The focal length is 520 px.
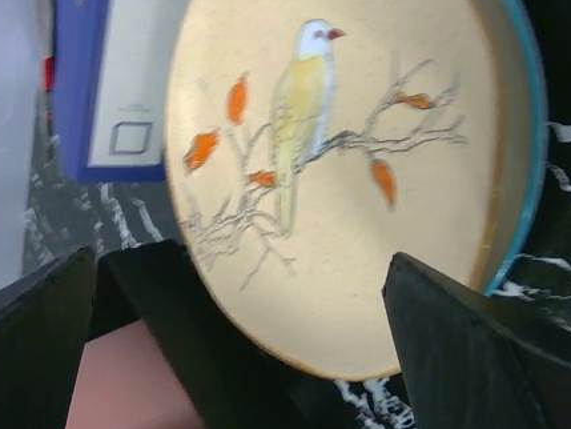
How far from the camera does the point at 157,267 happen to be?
314mm

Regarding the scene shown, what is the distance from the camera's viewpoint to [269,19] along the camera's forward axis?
22.8 centimetres

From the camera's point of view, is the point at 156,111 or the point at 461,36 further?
the point at 156,111

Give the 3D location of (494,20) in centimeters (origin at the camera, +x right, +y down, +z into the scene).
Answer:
(6.4, -5.9, 16.2)

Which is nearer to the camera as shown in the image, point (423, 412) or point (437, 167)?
point (423, 412)

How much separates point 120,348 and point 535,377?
0.826 ft

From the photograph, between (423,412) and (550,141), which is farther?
(550,141)

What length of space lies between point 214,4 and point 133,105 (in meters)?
0.097

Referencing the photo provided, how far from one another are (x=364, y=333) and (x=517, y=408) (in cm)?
12.7

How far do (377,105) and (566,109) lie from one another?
62 mm

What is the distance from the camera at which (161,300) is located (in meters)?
0.295

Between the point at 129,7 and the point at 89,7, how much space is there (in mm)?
21

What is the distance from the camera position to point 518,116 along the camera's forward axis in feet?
0.535

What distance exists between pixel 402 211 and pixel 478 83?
0.173ft

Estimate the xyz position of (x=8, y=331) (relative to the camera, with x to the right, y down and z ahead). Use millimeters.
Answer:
(-51, 21, 92)

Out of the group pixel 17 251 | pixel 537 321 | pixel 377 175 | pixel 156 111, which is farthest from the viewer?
pixel 17 251

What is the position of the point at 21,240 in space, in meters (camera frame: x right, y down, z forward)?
(-0.384, 0.038, 0.730)

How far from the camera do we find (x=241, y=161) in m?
0.264

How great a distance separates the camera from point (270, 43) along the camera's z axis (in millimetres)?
232

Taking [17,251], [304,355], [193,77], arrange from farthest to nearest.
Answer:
[17,251] → [193,77] → [304,355]

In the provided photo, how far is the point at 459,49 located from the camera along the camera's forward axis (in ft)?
0.552

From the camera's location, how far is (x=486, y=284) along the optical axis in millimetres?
179

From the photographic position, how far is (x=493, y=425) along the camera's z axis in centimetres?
8.9
